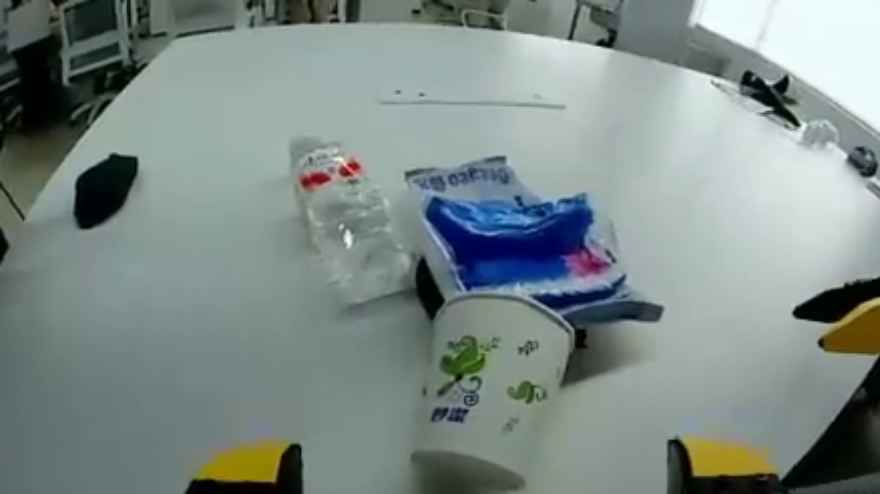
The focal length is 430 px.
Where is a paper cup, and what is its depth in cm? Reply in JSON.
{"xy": [487, 386], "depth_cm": 17.3}
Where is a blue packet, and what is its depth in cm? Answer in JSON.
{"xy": [519, 239], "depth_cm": 26.6}
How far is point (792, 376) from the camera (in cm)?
28.2
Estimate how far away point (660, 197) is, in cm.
46.5
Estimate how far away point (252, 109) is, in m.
0.462
